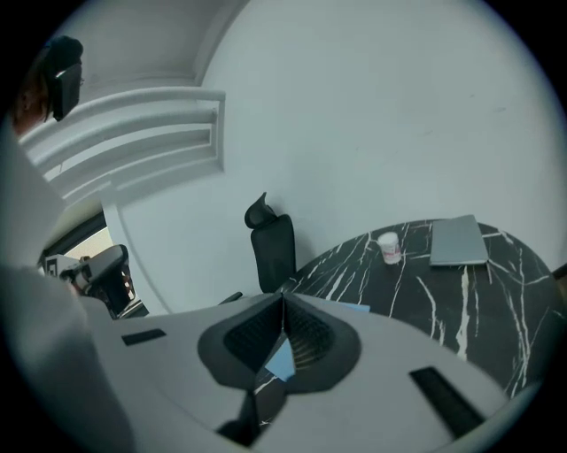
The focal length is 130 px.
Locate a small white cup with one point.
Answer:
[389, 247]

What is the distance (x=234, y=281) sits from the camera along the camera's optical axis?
99.9 centimetres

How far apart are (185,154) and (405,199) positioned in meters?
1.591

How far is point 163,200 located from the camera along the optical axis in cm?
79.1

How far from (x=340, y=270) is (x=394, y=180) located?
16.60 inches

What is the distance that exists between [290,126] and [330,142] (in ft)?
0.787

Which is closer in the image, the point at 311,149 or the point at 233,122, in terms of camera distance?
the point at 311,149

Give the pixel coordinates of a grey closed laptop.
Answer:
[458,241]

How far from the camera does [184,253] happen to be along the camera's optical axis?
2.706ft

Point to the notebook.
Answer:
(281,362)

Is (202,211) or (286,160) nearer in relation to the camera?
(286,160)

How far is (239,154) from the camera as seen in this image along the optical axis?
92.4 cm

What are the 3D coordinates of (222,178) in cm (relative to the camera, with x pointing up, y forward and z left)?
(44.5, 113.8, 58.6)

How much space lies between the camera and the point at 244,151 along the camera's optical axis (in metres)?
0.883

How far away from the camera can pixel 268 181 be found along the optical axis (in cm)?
86.3

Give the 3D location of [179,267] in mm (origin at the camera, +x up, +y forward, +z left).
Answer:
(-298, 779, 756)

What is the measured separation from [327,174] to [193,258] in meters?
1.043

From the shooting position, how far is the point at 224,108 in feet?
2.620

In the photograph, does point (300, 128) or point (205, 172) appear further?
point (205, 172)

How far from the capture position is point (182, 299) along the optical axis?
2.423 feet
